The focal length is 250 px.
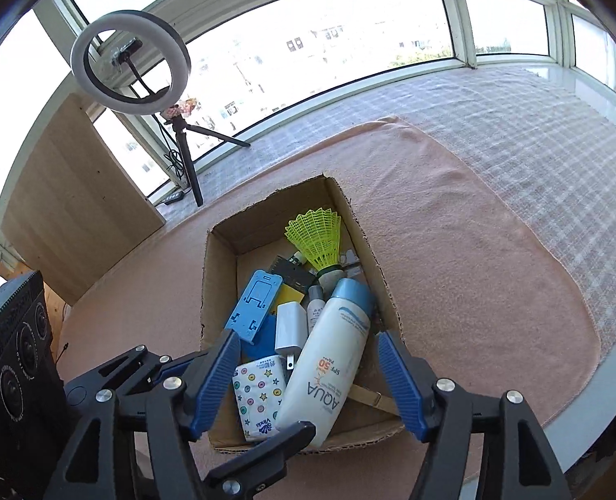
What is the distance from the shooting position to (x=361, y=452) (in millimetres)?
165

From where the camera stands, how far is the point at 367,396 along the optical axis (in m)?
0.177

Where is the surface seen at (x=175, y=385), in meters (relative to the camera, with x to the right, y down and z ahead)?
(-0.043, 0.043, 0.066)

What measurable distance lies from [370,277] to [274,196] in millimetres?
147

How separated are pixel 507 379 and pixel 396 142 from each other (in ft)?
1.209

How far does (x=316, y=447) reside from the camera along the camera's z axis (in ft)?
0.423

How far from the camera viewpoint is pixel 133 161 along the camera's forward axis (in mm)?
537

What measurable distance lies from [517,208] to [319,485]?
379mm

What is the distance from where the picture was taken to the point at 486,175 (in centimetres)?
28.1

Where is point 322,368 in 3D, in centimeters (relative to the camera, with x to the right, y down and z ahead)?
(1.0, 8.1, 16.1)

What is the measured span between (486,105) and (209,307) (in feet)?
2.035

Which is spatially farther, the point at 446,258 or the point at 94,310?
the point at 94,310

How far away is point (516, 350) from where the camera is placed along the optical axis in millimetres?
161

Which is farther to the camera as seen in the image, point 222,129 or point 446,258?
point 222,129

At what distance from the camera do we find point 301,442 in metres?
0.089

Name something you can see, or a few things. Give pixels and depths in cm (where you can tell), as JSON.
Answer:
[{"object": "blue phone stand", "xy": [255, 307], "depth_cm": 25.3}, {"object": "white charger", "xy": [290, 326], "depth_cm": 21.6}, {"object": "yellow shuttlecock", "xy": [319, 237], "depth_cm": 25.6}, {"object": "cardboard box", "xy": [218, 270], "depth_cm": 29.4}, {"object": "checked cloth", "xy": [533, 118]}, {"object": "tripod", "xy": [129, 60]}]

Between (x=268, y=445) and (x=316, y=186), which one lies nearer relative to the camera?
(x=268, y=445)

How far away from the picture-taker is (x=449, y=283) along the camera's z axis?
0.225 metres
